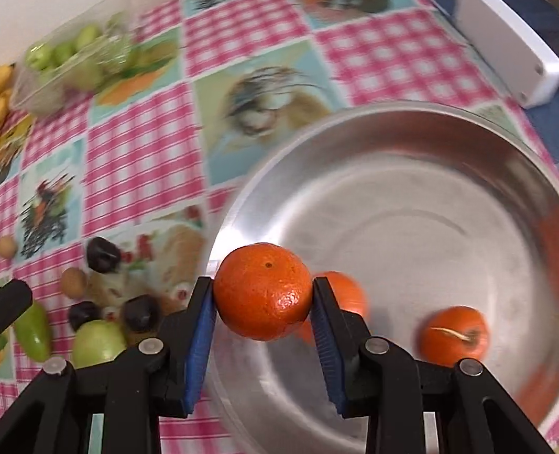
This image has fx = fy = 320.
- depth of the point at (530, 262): 15.8 cm
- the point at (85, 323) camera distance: 18.4 cm
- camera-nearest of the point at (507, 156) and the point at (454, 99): the point at (507, 156)
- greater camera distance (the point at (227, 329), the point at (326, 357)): the point at (227, 329)
